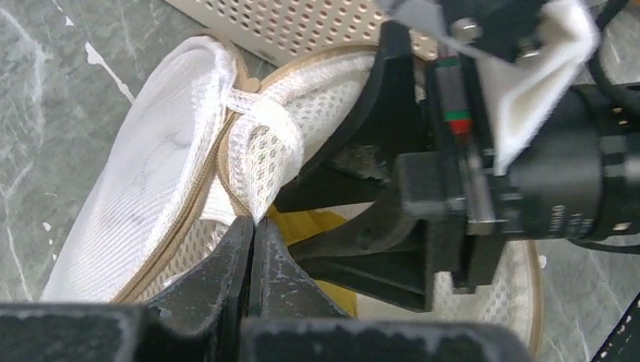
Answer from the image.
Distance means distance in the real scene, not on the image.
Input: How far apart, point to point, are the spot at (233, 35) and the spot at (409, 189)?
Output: Just about 10.4in.
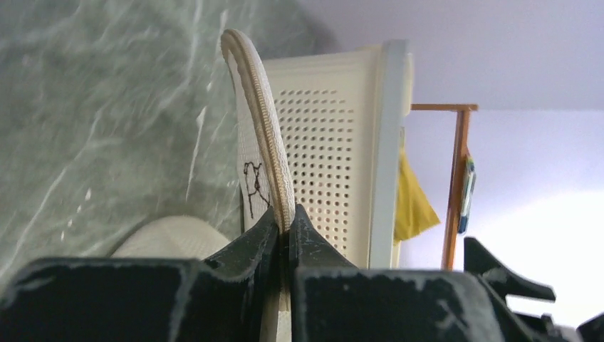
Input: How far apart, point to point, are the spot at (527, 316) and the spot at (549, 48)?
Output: Just about 20.0in.
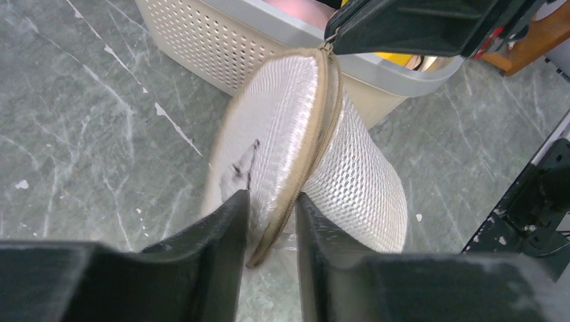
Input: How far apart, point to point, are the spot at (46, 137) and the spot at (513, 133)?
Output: Just about 27.2in.
